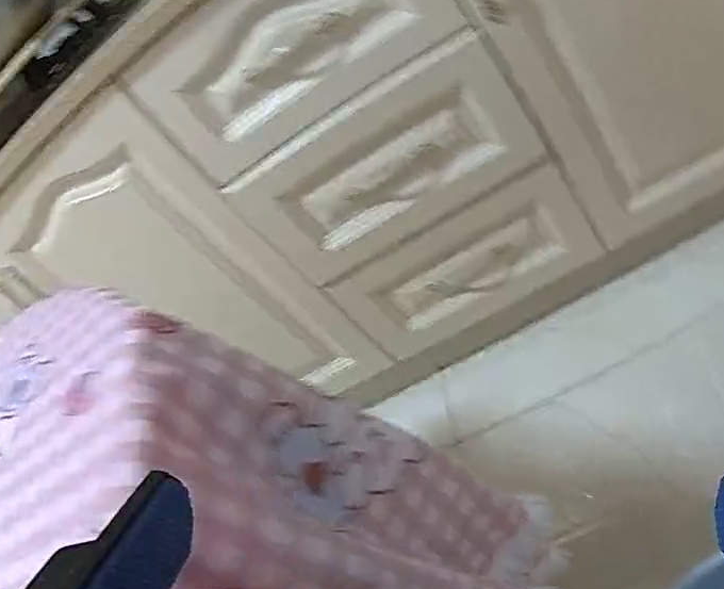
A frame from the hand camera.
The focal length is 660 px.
the spot at 429,85 distance to camera: 0.799m
the spot at 704,325 vs the spot at 441,17 closest: The spot at 441,17
the spot at 18,22 depth: 0.924m
distance from camera to the spot at 533,97: 0.812m
spatial distance the spot at 233,304 to the spot at 429,85: 0.454m
